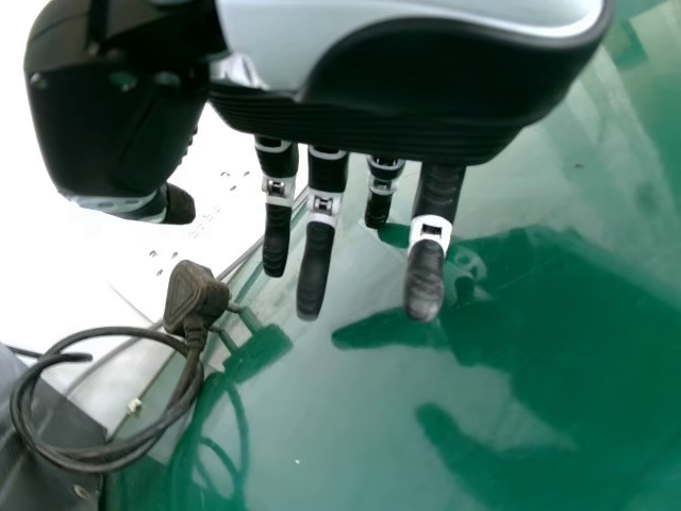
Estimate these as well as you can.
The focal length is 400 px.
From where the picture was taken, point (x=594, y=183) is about nine centimetres away.
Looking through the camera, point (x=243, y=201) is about thirty-six centimetres away.
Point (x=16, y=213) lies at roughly twenty-three centimetres from the camera.
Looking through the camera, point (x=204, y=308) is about nineteen centimetres away.
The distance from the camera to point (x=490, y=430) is six centimetres.
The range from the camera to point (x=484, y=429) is six centimetres.
